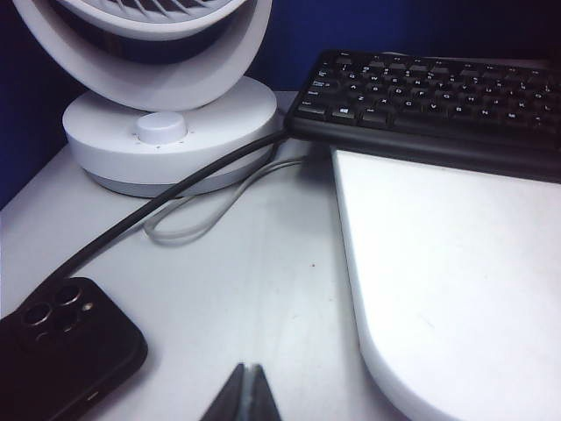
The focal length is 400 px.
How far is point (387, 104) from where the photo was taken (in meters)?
0.311

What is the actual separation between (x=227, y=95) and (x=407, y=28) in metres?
0.252

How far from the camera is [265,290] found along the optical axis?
26.4 centimetres

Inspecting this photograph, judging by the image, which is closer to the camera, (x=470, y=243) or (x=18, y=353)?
(x=18, y=353)

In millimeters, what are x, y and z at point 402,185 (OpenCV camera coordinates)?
(78, -18, 269)

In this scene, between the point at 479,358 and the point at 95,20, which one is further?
the point at 95,20

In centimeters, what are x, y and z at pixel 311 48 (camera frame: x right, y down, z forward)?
(2.9, -19.9, 48.7)

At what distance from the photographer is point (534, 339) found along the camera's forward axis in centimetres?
17.6

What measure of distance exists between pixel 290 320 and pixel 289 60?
357 mm

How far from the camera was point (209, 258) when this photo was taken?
289mm

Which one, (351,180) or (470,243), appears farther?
(351,180)

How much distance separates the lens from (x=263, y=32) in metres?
0.362

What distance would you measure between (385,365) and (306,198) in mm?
193

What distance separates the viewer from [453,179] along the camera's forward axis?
0.274 metres

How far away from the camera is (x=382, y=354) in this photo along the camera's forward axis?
0.560 feet

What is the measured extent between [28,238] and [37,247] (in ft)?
0.052

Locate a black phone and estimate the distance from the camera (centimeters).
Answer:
(61, 352), 19.7 centimeters

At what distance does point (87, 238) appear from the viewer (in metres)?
0.306
